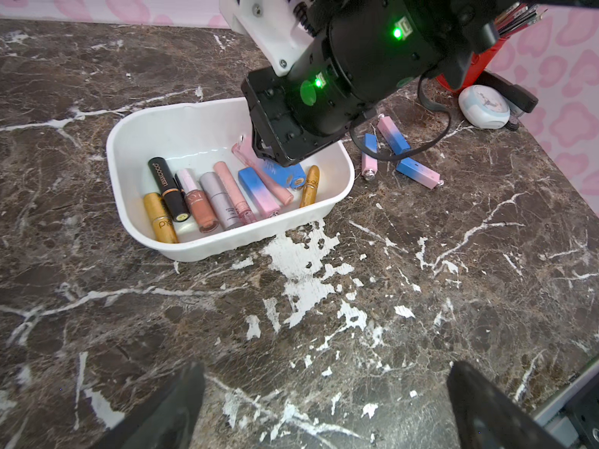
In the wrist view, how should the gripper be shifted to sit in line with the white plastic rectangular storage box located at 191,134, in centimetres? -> left by 17.0, up by 4.0
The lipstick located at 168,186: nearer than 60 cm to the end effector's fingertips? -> Yes
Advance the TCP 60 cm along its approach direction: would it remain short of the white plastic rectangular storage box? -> No
